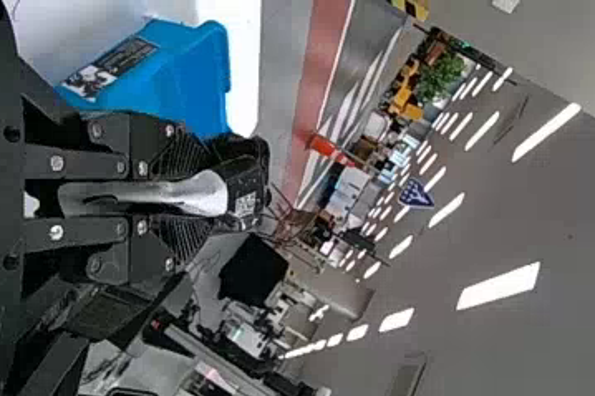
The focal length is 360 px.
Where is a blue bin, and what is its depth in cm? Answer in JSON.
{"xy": [176, 80], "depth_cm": 46.1}
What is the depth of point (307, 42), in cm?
296.2
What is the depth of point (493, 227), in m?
4.246
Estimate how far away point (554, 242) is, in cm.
311.9
